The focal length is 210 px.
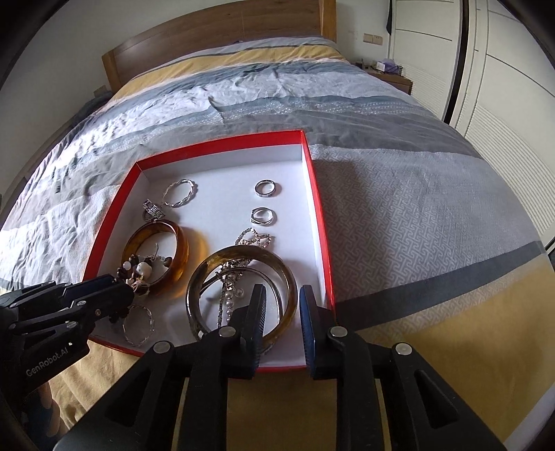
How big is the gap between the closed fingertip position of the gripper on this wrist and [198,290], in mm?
62

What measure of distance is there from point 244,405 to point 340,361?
3.42 inches

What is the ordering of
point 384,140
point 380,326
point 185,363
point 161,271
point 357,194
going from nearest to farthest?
point 185,363
point 380,326
point 161,271
point 357,194
point 384,140

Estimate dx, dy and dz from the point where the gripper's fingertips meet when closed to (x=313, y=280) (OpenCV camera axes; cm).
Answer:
(2.1, -0.5, 2.3)

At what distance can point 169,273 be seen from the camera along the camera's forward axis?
155 millimetres

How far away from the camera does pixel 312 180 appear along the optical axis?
163mm

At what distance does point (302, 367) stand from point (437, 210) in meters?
0.194

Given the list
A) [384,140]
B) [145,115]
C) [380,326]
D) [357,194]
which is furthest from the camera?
[145,115]

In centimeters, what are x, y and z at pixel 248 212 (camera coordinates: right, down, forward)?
(-3.1, -2.2, 19.2)

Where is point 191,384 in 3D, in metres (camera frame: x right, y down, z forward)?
(-0.027, 0.044, 0.049)

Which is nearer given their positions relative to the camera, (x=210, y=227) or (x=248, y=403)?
(x=248, y=403)

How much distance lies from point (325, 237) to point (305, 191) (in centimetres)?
8.3

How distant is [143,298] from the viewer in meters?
0.151

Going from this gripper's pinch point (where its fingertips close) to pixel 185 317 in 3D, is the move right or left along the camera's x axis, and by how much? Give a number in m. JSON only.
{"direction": "left", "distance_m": 0.075}

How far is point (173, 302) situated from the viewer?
0.149 m

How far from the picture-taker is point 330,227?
17.5cm

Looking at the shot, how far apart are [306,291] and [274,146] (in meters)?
0.161

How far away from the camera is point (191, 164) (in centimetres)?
22.2

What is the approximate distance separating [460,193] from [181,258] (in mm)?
315

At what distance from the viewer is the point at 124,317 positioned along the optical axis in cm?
13.6

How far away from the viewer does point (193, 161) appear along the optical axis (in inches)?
8.61

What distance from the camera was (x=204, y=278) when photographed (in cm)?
14.4

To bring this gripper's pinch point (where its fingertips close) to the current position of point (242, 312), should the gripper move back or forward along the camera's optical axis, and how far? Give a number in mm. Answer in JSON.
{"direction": "back", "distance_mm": 37}

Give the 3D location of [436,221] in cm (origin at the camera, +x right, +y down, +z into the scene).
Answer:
(15.0, -1.4, 17.0)

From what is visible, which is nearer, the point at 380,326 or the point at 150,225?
the point at 380,326

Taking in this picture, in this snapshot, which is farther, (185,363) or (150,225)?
(150,225)

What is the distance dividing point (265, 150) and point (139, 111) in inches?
26.33
